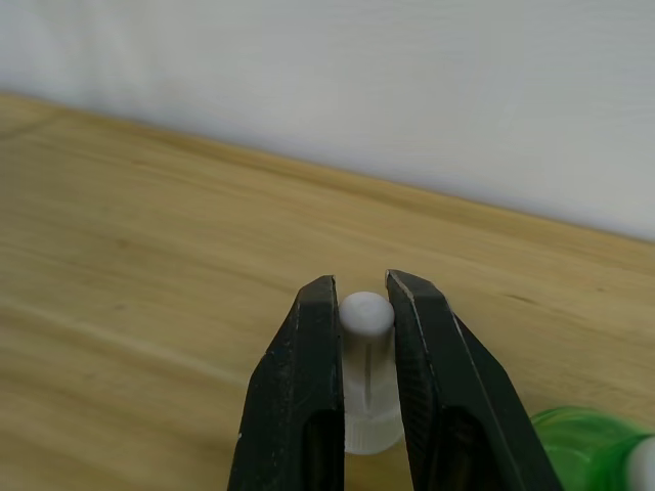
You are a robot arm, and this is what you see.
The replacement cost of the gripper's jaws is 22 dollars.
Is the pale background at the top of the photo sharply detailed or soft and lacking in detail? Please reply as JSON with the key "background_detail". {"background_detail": "soft and lacking in detail"}
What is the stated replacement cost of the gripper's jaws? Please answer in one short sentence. The stated replacement cost is 22 dollars.
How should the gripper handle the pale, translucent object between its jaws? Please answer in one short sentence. It should hold the object with gentle, even pressure so that it is neither crushed nor dropped.
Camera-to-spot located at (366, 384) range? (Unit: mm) 93
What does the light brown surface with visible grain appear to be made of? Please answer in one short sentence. It appears to be made of wood.
